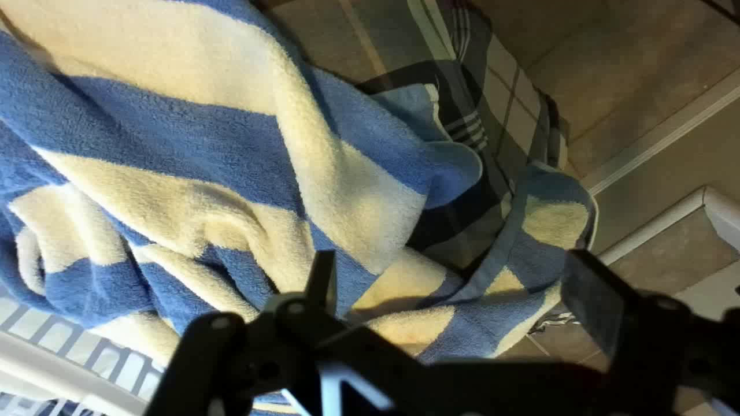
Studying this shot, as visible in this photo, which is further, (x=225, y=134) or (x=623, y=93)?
(x=623, y=93)

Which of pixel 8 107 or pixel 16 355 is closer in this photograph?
pixel 8 107

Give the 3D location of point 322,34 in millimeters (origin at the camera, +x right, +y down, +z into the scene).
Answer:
(-38, -136, 327)

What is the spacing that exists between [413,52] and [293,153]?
0.156 meters

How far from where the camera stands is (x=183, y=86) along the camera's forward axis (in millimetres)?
293

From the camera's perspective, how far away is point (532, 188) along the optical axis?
0.497 meters

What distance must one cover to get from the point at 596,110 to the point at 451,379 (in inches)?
52.87

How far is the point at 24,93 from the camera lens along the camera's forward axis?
0.272 meters

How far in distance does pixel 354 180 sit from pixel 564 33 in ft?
3.383

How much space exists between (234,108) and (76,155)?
105 millimetres

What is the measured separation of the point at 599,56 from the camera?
1.129 m

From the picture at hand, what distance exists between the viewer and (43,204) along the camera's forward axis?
1.079 feet

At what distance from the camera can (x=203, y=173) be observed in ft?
0.965

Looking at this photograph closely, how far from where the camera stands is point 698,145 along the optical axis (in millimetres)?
1236

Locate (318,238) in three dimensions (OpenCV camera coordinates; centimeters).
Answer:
(-3.6, 2.0, 29.1)

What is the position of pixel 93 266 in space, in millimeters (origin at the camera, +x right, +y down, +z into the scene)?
(-221, 45, 337)

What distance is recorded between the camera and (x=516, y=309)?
37.7cm

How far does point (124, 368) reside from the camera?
0.560 meters

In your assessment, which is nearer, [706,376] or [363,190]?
[706,376]

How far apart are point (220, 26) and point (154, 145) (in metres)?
0.093

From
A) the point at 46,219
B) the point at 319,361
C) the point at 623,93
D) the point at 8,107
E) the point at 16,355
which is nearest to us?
the point at 319,361

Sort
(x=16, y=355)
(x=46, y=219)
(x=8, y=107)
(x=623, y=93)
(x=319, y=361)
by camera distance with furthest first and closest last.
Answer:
(x=623, y=93) > (x=16, y=355) > (x=46, y=219) > (x=8, y=107) > (x=319, y=361)

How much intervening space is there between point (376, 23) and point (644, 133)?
1.235 m
